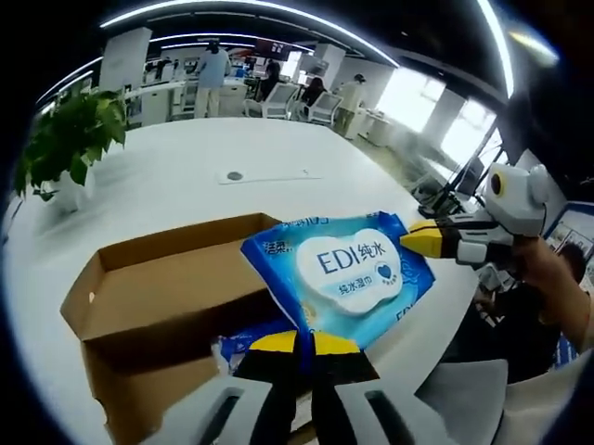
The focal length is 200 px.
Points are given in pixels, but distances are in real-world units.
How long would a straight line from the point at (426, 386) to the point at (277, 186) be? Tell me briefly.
Around 559 mm.
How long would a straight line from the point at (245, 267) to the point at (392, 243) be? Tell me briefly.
Around 171 mm.
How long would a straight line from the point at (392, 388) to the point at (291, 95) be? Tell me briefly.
Around 2647 mm.
